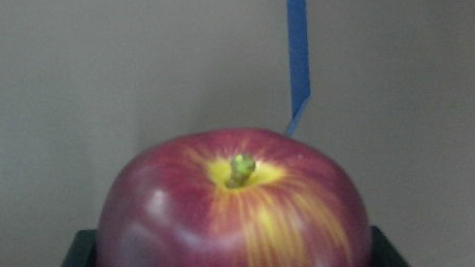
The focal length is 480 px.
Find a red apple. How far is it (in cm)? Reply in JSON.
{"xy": [234, 237], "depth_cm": 13.4}
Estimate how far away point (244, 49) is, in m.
0.238
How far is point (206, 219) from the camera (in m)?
0.137
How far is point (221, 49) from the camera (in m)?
0.237
